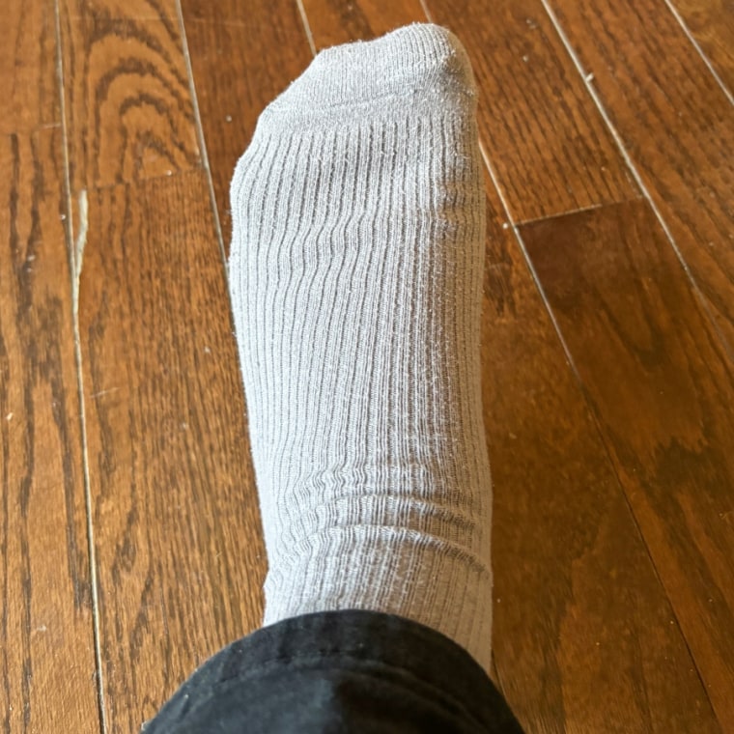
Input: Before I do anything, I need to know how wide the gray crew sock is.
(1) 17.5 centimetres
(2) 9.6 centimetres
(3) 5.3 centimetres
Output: (2) 9.6 centimetres
